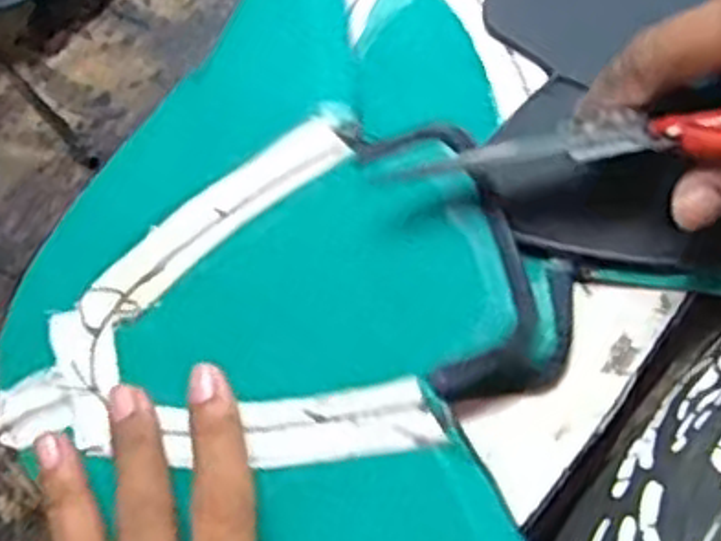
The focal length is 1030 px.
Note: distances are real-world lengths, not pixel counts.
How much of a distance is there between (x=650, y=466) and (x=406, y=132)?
0.14 meters

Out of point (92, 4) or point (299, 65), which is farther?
point (92, 4)

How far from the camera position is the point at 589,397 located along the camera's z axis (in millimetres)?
351

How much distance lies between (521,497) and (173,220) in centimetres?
15.7

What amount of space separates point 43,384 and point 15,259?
0.05 metres

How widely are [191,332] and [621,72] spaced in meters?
0.17

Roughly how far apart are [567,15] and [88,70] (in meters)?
0.19

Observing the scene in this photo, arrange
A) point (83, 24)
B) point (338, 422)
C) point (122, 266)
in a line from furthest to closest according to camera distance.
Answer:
point (83, 24) > point (122, 266) > point (338, 422)

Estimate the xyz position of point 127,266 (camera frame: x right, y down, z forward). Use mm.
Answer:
(-83, -2, 380)

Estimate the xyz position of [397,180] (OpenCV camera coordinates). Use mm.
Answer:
(13, -31, 349)

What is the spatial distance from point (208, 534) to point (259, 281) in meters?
0.09

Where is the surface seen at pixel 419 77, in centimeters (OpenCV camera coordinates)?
(2.2, -7.0, 37.0)

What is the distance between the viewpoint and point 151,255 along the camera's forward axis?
37.8 centimetres

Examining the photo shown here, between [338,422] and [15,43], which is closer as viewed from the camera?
[338,422]

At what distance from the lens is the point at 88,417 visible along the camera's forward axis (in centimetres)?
37.7

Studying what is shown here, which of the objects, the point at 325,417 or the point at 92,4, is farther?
the point at 92,4

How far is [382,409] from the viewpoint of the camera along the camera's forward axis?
0.34 m

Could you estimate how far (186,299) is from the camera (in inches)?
14.59

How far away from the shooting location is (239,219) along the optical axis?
1.207 feet

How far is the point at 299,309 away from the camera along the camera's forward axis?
35.4 cm

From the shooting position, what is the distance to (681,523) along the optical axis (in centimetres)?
31.2

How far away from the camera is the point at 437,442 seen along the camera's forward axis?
0.34 metres

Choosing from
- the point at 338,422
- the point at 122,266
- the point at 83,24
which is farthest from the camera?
the point at 83,24
